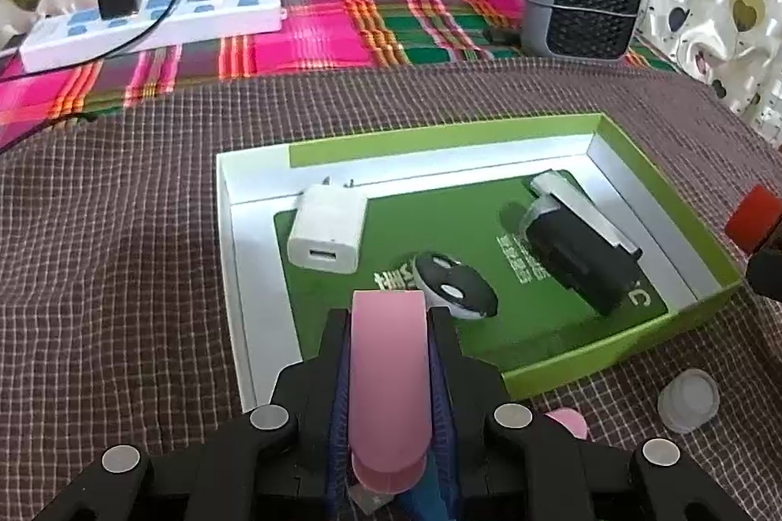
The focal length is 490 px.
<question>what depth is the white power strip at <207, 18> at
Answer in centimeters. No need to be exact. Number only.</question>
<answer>39</answer>
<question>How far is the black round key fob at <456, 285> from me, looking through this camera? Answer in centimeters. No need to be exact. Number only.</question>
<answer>20</answer>
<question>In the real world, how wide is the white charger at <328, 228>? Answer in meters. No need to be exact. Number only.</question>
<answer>0.03</answer>
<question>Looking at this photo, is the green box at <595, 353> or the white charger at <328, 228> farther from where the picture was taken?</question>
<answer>white charger</answer>
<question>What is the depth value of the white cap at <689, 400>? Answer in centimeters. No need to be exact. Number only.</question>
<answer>17</answer>
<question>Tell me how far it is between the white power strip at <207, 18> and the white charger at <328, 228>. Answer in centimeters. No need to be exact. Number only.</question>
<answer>27</answer>
